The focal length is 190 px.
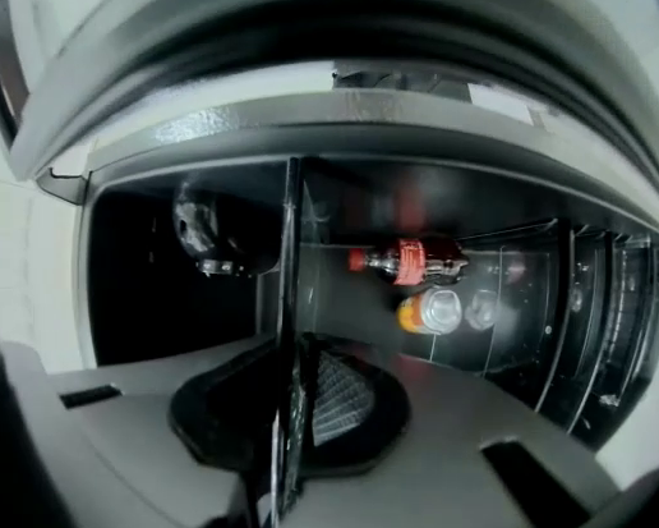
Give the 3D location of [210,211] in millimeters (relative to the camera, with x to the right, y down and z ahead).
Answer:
(-81, -35, 113)

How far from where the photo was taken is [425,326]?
0.251 meters

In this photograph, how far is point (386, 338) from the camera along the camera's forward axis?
34.0 cm

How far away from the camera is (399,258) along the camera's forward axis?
24.4 cm

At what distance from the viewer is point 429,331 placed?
25.2 centimetres

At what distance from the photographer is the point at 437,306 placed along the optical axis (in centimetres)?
24.9

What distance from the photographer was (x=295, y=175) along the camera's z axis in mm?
84

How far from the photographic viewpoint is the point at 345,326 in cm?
34.1

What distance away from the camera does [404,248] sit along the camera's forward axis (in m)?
0.242

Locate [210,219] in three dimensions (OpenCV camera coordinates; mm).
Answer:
(-82, -30, 114)

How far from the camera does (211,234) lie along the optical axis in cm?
11.8

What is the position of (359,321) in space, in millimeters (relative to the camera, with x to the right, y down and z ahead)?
(54, 101, 340)
